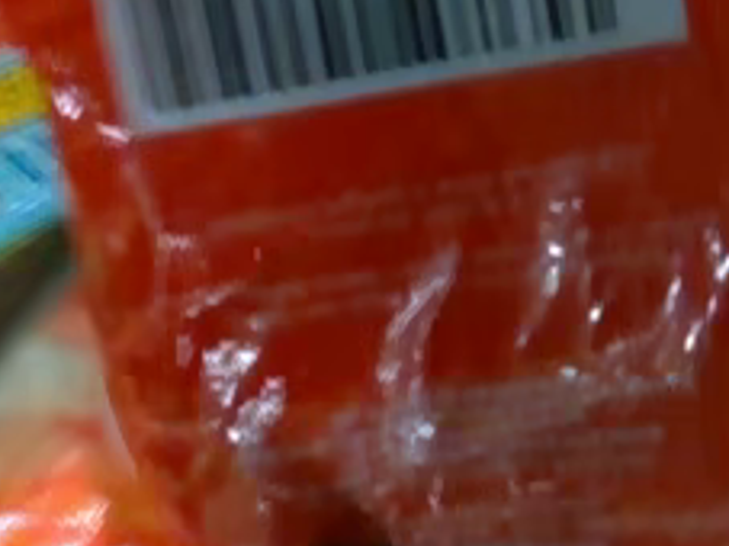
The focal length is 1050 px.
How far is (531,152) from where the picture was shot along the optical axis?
88mm

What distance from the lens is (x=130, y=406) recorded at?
96 millimetres

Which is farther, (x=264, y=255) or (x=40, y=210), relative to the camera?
(x=40, y=210)

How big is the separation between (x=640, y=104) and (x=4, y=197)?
6.5cm

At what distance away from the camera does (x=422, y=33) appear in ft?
0.278

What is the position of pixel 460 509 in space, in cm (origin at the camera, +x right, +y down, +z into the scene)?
(0.9, 2.2, 9.7)

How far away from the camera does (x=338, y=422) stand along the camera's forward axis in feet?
0.305

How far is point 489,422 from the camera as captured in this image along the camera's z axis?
3.70 inches

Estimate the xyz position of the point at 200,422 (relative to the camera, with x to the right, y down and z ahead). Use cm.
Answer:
(-1.5, 1.3, 9.3)

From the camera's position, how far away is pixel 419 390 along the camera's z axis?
9.3cm

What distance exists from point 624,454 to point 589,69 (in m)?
0.035

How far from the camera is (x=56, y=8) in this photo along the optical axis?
85mm

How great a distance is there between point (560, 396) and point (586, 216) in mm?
17

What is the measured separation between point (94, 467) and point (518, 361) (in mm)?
48

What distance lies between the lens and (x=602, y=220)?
3.52 inches

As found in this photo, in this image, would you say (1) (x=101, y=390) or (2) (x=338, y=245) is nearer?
(2) (x=338, y=245)

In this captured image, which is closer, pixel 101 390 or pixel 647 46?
pixel 647 46

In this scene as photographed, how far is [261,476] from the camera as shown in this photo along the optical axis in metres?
0.094

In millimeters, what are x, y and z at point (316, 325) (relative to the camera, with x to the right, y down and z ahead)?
(-4, 5, 91)

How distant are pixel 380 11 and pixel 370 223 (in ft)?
0.058

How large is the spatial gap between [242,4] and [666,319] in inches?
1.79
